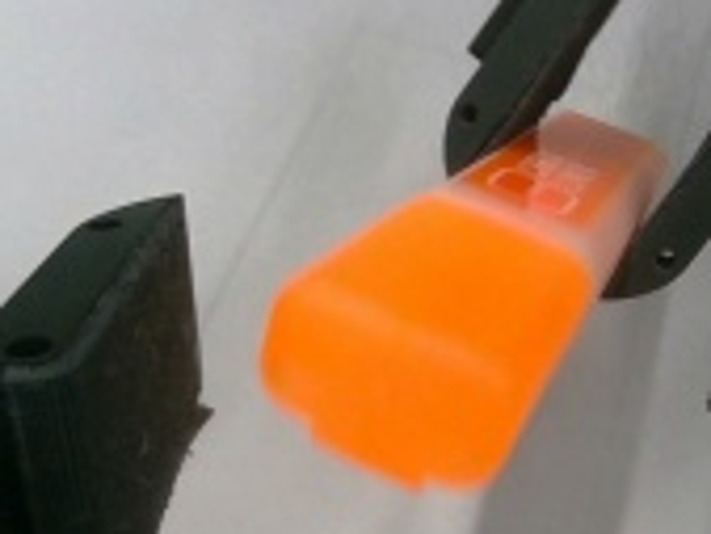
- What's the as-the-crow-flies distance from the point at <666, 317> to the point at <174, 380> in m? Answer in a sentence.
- It comes to 0.140 metres.
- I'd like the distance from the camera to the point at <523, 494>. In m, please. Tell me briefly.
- Looks like 0.183 metres.
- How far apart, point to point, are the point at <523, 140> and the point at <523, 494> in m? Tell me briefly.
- About 0.076 metres.
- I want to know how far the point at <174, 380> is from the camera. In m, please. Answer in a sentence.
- The camera is 0.103 metres from the point at <174, 380>.
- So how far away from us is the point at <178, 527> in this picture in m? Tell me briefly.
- Depth: 0.180 metres.
